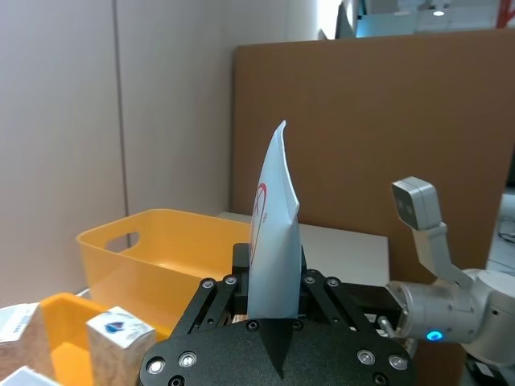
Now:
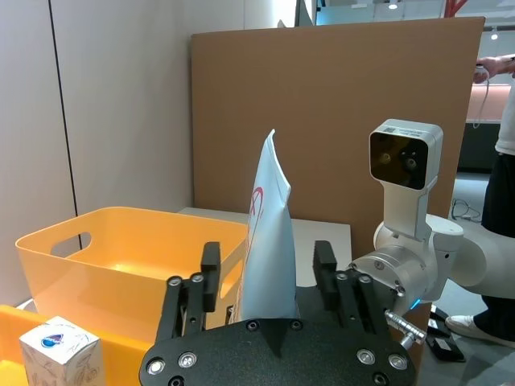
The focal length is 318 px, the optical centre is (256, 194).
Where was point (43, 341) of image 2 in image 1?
[107, 327]
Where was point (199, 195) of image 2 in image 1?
[236, 201]
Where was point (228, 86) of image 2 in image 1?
[270, 96]
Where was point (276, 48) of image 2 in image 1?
[318, 60]
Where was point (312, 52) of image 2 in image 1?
[355, 64]
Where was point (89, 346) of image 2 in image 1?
[146, 335]
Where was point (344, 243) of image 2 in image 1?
[381, 258]
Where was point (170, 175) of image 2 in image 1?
[210, 180]
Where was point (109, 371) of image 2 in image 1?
hidden
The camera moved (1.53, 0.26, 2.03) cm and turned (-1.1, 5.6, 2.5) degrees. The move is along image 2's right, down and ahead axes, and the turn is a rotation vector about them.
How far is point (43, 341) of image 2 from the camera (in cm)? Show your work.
Match in image 1: (107, 327)
Lens distortion: small
Corrected for the turn = (107, 327) rotated by (1.1, -5.6, -2.5) degrees = (75, 334)
Parallax in x = 75 − 43 = 32 px
Pixels from centre = 75 − 256 = -181 px
Depth = (focal length × move right − pixels from centre × move ahead) ÷ parallax = (318 × 1.53 − (-181) × 2.03) ÷ 32 = (486.54 − (-367.43)) ÷ 32 = 853.97 ÷ 32 = 26.7 cm
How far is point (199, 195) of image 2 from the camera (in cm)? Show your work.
Match in image 1: (236, 201)
Lens distortion: small
Corrected for the turn = (236, 201) rotated by (1.1, -5.6, -2.5) degrees = (205, 196)
Parallax in x = 205 − 199 = 6 px, too small to triangulate
Estimated depth ≈ 100.6 cm
